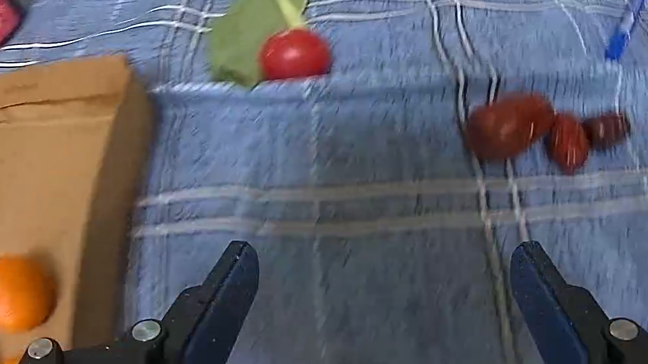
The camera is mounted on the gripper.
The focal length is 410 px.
**Need the red tomato at column 289, row 54's length. Use m. No need to be exact.**
0.03

**If you measured straight from the red tomato at column 289, row 54 to the cardboard tray at column 80, row 131 with a ruler, what would you get? Use m. No need to be exact.**
0.13

**Guess how far the cardboard tray at column 80, row 131 is from the lens. Use m. No need to be exact.**
0.18

**From the camera, how far is the red tomato at column 289, row 54? Use m. No need to be exact.**
0.18

